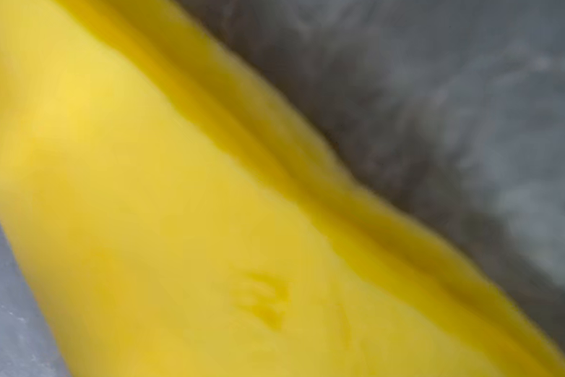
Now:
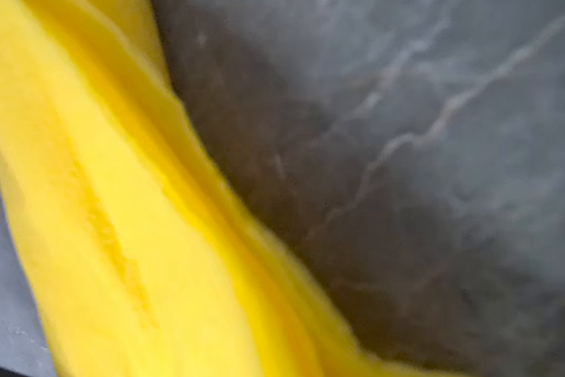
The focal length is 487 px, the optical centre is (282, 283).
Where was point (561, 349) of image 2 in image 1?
[417, 170]
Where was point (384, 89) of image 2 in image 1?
out of view
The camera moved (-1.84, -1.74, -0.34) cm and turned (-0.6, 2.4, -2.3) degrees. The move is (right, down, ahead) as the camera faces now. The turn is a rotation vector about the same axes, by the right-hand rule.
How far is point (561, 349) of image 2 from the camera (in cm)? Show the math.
In image 1: (417, 170)
Lens distortion: small, but non-square pixels can throw off triangulation
Depth by eye ≈ 5.3 cm
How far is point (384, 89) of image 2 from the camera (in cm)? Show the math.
In image 1: out of view, so can't triangulate
Depth by eye ≈ 5.5 cm
